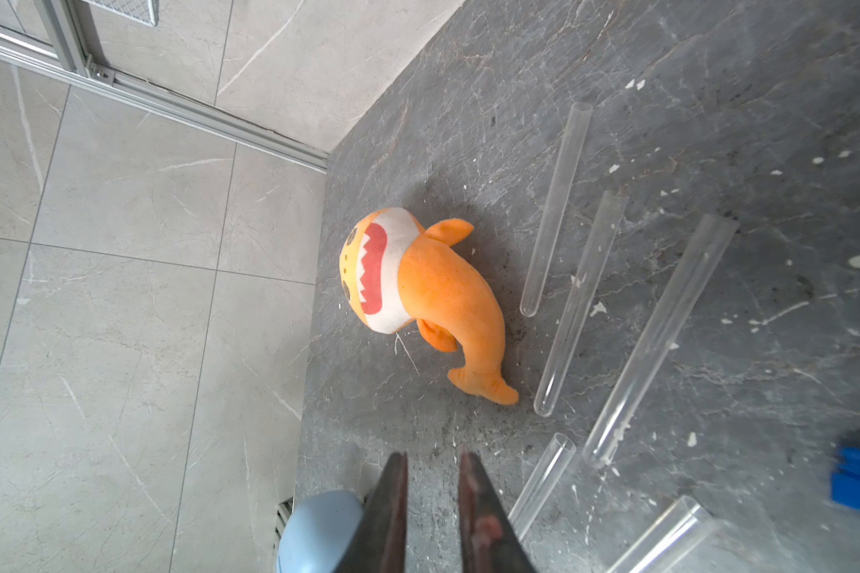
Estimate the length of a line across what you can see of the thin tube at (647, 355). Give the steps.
Real size ≈ 15.4 cm
Edges: (589, 464), (722, 218)
Size in the image = √((722 − 589)² + (464 − 218)²) = 280 px
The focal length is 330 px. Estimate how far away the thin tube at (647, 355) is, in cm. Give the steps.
Depth = focal length × real size ÷ size in the image = 330 × 15.4 ÷ 280 = 18.1 cm
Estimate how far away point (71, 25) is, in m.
0.48
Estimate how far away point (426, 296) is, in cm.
27.6
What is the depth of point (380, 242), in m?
0.31
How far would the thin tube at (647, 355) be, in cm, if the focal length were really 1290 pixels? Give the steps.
Depth = focal length × real size ÷ size in the image = 1290 × 15.4 ÷ 280 = 71.0 cm
